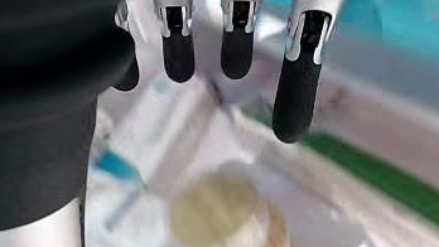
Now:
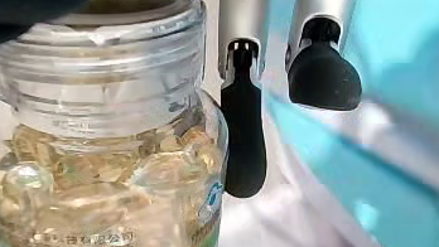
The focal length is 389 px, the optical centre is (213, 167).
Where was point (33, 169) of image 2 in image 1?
out of view
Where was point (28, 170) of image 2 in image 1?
out of view
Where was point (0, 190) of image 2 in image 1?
out of view
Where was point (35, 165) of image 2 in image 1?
out of view
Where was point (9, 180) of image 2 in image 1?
out of view
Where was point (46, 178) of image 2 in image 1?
out of view
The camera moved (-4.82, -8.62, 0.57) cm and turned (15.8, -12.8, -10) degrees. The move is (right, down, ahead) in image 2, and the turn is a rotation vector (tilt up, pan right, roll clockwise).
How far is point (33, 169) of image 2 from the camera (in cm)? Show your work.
Same point in image 1: out of view, so can't triangulate
Depth by eye ≈ 7.4 cm
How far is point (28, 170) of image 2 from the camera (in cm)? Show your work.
Same point in image 1: out of view, so can't triangulate
Depth by eye ≈ 7.4 cm
